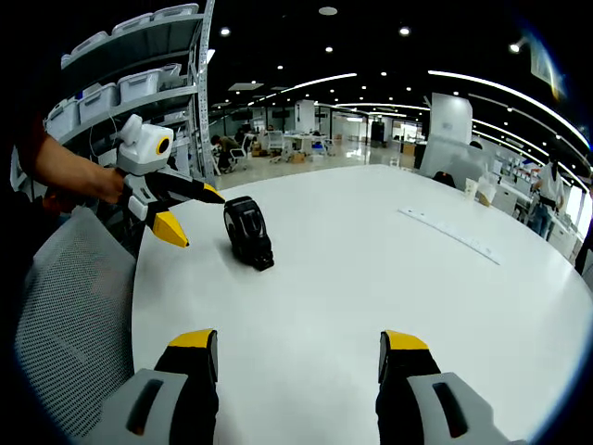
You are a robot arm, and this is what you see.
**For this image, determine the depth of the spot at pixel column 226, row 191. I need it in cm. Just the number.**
60.2

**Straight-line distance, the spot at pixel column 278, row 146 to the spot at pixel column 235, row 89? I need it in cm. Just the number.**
229.2

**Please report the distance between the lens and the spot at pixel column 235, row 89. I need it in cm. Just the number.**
421.9

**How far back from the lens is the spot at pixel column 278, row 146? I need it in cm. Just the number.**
467.0

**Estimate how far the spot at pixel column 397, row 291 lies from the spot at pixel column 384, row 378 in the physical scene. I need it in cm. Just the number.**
18.5

